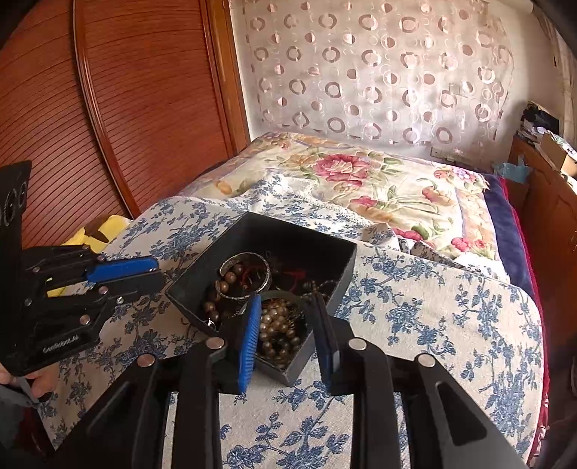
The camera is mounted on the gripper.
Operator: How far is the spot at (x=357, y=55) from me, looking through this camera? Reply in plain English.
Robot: From the viewpoint of this photo, the spot at (x=357, y=55) is 52.7 in away.
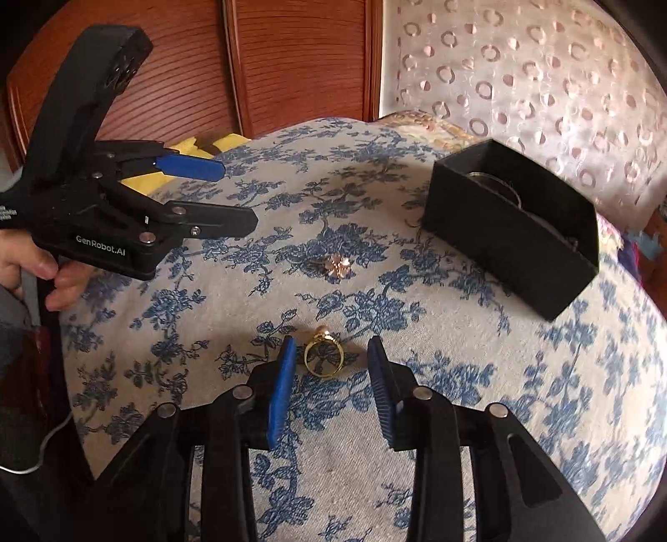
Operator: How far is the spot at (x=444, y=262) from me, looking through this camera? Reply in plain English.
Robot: From the viewpoint of this photo, the spot at (x=444, y=262) is 6.5 in away.
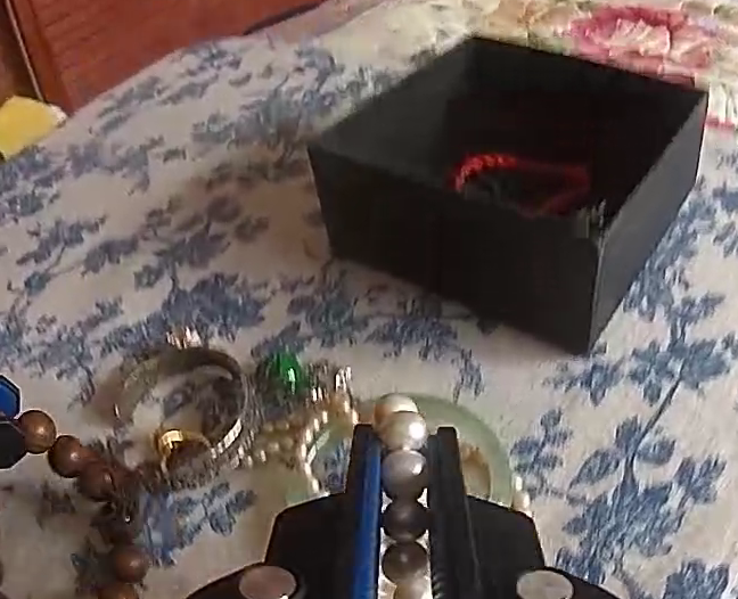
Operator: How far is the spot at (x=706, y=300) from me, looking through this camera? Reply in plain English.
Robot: From the viewpoint of this photo, the spot at (x=706, y=300) is 10.4 in away.
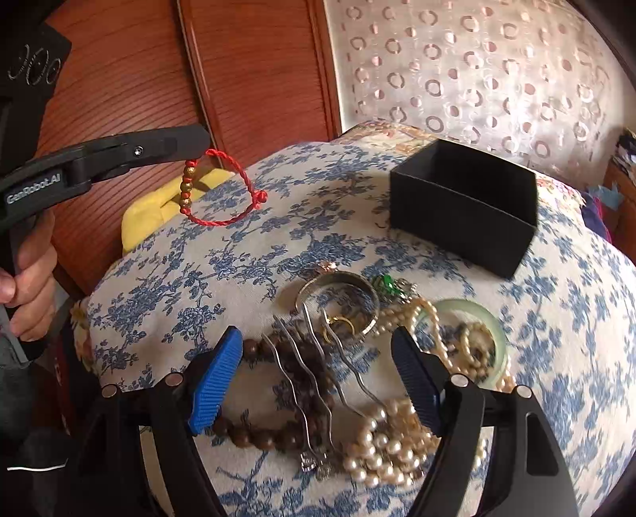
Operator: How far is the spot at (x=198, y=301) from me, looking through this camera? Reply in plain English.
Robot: From the viewpoint of this photo, the spot at (x=198, y=301) is 7.6 in away.
